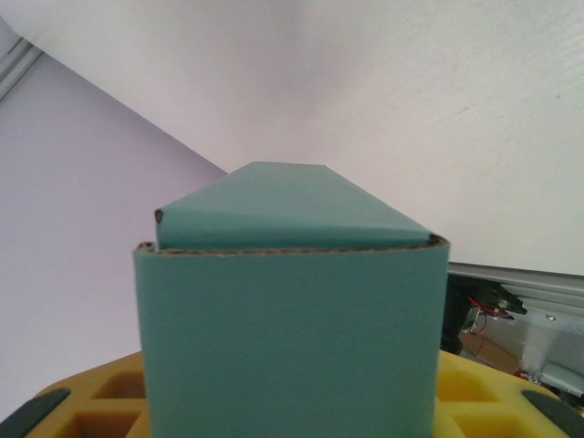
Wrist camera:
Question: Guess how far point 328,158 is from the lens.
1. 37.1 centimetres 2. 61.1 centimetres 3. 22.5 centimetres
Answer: 1. 37.1 centimetres

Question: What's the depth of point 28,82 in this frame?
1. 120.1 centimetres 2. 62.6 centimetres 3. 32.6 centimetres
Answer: 2. 62.6 centimetres

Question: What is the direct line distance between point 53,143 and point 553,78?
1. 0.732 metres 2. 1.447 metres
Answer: 1. 0.732 metres

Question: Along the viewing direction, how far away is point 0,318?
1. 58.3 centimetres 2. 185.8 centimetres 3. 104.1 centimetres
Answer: 1. 58.3 centimetres

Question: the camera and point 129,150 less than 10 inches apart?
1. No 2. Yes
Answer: 1. No

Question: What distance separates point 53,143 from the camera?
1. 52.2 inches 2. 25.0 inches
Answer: 2. 25.0 inches

